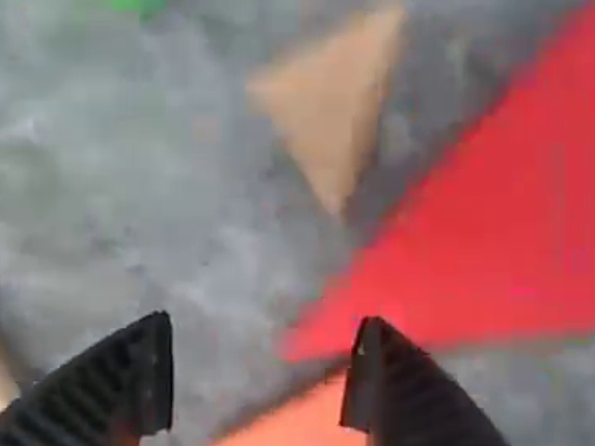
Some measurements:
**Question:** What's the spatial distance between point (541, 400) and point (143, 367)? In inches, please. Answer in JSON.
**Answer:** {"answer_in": 4.0}

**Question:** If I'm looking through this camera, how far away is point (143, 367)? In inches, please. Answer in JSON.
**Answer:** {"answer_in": 4.5}

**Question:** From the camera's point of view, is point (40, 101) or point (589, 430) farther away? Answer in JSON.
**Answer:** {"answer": "point (589, 430)"}

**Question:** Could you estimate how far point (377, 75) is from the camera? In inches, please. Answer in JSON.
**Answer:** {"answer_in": 6.1}

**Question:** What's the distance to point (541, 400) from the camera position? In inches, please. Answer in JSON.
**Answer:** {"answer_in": 7.0}

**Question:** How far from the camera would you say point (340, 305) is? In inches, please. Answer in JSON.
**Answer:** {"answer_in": 6.7}

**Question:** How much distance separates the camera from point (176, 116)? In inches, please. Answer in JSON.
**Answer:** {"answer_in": 6.2}

